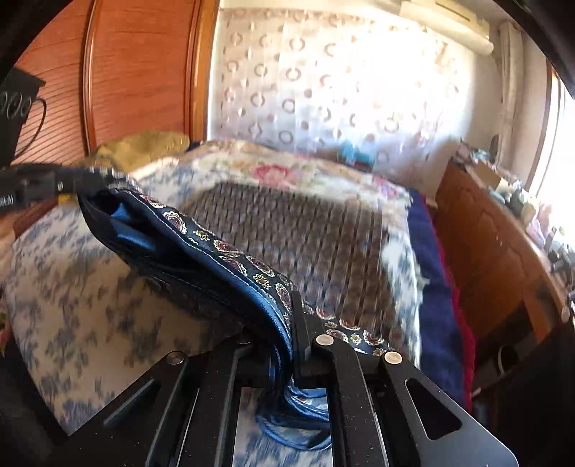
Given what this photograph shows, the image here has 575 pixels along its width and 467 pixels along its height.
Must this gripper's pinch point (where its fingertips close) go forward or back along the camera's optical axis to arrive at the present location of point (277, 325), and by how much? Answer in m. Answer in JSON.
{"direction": "back", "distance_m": 0.050}

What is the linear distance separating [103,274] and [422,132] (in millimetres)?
2135

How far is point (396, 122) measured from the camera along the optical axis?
1522 millimetres

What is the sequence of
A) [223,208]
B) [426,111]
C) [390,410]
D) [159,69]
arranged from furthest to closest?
[426,111]
[159,69]
[223,208]
[390,410]

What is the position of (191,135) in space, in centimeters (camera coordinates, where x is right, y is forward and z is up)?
(-59.5, 127.0, 67.8)

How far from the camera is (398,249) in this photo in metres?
0.30

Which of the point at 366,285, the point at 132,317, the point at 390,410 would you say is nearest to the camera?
the point at 390,410

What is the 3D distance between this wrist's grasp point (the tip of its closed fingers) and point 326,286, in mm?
99

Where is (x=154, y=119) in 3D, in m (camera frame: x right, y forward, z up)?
(-0.680, 0.915, 0.635)

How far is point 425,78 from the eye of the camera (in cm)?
118.3

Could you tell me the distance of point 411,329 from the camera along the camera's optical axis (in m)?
0.20

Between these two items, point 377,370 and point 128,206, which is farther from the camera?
point 128,206

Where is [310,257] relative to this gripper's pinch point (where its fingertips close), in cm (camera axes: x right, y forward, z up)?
(3.2, 11.9, 1.5)

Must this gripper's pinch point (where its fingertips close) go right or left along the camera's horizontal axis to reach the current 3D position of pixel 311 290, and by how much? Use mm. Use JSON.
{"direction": "right", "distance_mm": 28}

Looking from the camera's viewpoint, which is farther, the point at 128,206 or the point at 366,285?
the point at 366,285

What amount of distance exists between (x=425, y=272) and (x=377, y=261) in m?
0.59

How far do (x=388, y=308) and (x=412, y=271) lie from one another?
0.394 feet

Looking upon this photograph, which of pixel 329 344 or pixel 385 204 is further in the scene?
pixel 385 204

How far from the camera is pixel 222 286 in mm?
85

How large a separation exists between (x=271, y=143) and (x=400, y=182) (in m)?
1.29

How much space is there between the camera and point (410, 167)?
5.540ft

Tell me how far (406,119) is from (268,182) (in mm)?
1418

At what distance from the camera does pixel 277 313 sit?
8.3 centimetres

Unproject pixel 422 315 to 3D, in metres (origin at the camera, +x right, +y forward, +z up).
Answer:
(0.407, 0.518, -0.222)

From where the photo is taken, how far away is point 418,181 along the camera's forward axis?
1735 millimetres

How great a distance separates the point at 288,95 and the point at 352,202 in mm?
1353

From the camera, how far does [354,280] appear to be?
0.22 m
